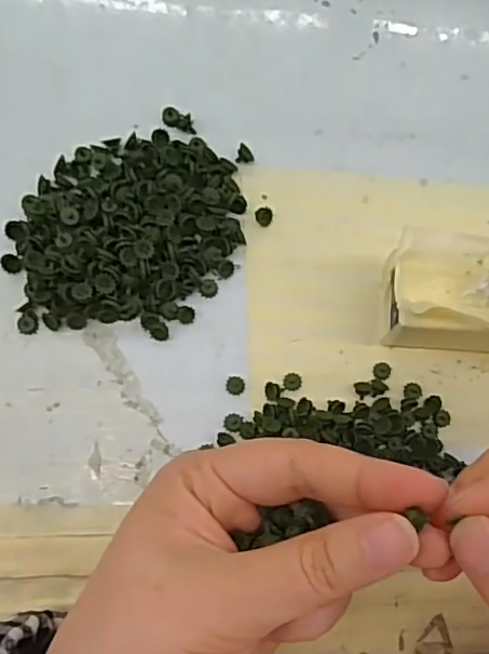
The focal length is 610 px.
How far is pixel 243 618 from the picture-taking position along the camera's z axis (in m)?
0.15

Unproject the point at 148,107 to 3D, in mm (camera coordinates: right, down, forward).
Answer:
(-34, -82, 274)

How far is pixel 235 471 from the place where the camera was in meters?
0.18

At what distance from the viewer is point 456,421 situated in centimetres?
23.6

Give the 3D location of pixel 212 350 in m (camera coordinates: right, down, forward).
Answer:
(-0.011, 0.012, 0.248)

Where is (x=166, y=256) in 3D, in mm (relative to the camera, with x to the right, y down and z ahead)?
(-27, -23, 249)

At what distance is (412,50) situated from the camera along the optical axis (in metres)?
0.28

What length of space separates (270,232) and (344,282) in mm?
36

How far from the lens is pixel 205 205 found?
0.26 meters

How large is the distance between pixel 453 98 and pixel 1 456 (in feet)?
0.77

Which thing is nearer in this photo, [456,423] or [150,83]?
[456,423]

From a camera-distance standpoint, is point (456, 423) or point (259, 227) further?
point (259, 227)

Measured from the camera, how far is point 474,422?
9.29 inches

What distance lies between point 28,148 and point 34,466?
0.12 metres

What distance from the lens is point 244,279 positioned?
256mm

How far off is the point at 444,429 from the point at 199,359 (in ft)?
0.33

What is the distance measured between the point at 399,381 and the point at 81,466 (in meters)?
0.13

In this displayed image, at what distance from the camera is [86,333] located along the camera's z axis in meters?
0.25

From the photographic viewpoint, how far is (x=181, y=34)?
284 mm

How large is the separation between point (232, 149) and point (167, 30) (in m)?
0.06
